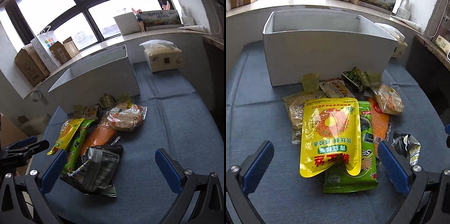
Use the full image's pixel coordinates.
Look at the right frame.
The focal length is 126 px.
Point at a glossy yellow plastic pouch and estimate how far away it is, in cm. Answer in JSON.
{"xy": [331, 137], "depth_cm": 15.6}
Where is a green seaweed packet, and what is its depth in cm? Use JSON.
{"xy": [363, 164], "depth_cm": 15.2}
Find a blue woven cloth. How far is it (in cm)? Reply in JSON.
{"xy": [251, 119], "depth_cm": 19.8}
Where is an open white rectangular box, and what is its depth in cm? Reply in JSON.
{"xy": [325, 53], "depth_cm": 22.2}
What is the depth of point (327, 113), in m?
0.183
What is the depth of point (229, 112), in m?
0.196
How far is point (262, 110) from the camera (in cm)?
21.3
